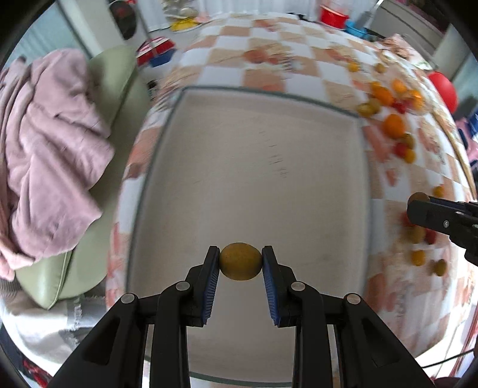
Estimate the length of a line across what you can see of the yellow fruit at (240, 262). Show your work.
Actual size ≈ 2.4 cm
Endpoints: (240, 242), (240, 280)
Size in pixels = 280 − 242 = 38 px
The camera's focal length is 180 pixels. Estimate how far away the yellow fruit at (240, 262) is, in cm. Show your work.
Depth = focal length × actual size ÷ size in pixels = 180 × 2.4 ÷ 38 = 11.4 cm
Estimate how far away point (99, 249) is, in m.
0.48
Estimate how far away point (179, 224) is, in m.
0.17
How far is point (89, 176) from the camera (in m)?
0.34
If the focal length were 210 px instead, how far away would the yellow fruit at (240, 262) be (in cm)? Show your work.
Depth = focal length × actual size ÷ size in pixels = 210 × 2.4 ÷ 38 = 13.3 cm
